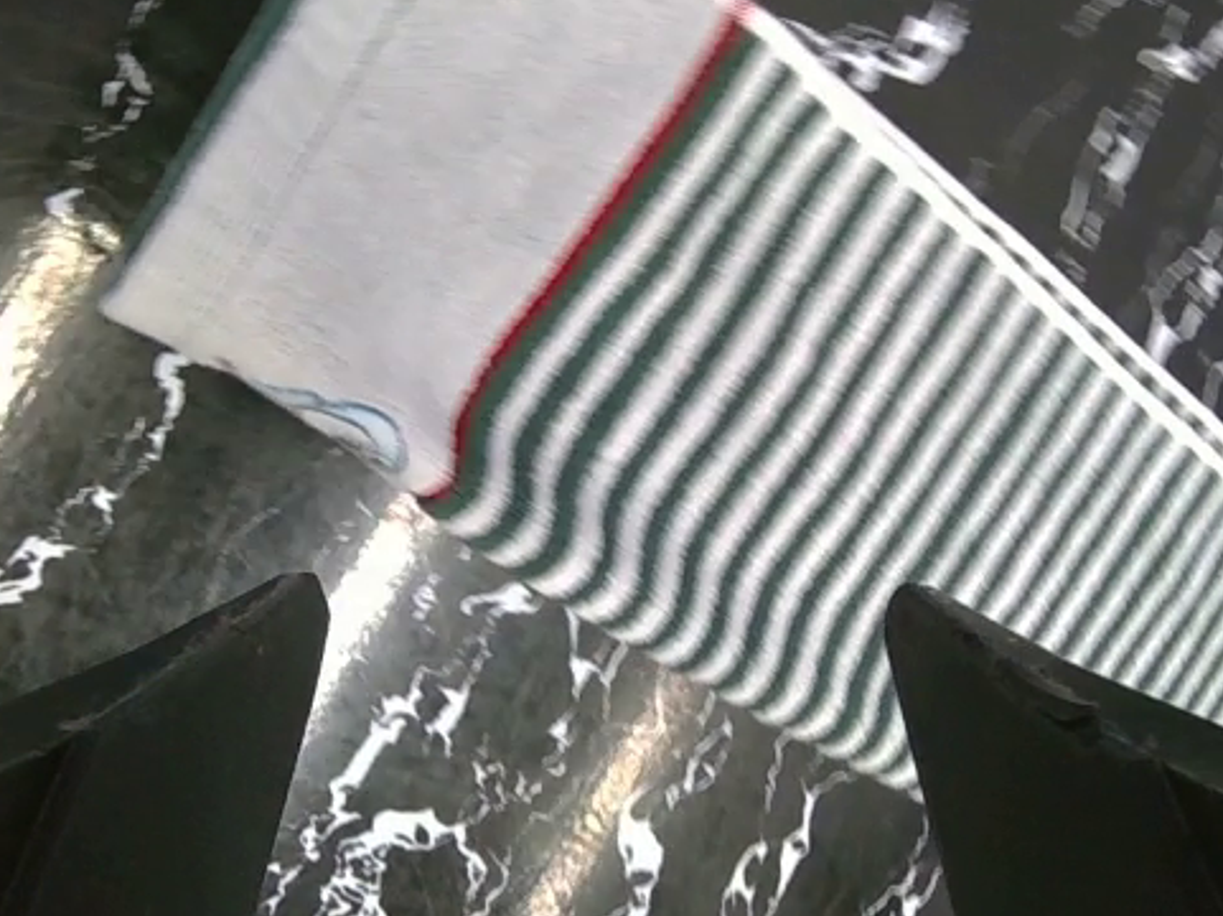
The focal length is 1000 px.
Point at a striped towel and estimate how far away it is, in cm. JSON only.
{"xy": [525, 207], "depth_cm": 25.7}
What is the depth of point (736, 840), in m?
0.347
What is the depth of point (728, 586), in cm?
30.8
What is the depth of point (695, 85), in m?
0.264
